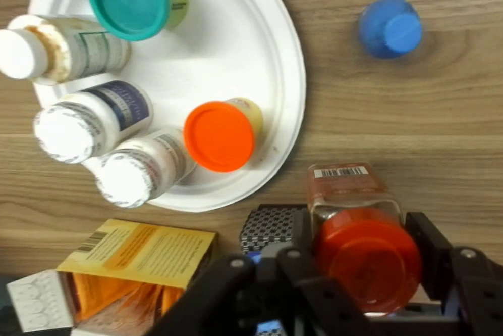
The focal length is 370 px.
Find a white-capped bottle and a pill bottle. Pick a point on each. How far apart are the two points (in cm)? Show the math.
White-capped bottle: at (150, 162), depth ≈ 25.2 cm
Pill bottle: at (51, 51), depth ≈ 22.5 cm
Gap across the image ≈ 8.3 cm
Depth gap = 25.2 - 22.5 = 2.7 cm
Total distance = √(gap across the image² + depth gap²) = √(8.3² + 2.7²) = 8.7 cm
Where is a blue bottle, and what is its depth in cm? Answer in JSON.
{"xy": [390, 31], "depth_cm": 16.7}
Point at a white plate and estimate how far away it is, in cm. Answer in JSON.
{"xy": [228, 56], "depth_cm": 28.8}
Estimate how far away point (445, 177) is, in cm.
30.5
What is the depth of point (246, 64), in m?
0.289
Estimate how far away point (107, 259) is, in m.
0.312
